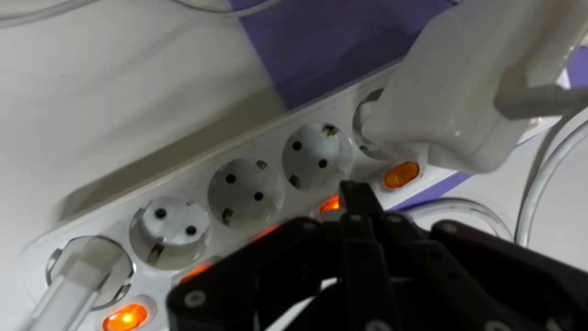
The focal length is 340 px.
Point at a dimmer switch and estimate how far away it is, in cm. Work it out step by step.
Position in the image: (402, 174)
Endpoints: (383, 184), (419, 167)
Size in pixels = √((419 - 383)² + (184 - 167)²) = 40 px
Physical size ≈ 2.3 cm
Depth = focal length · physical size / size in pixels = 340 · 2.3 / 40 = 19.5 cm
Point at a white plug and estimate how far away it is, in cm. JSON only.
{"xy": [85, 273], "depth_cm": 14.9}
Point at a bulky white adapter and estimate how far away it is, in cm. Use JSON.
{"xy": [450, 92], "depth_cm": 11.8}
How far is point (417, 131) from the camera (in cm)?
12.5
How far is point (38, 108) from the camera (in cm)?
18.4
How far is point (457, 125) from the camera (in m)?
0.111
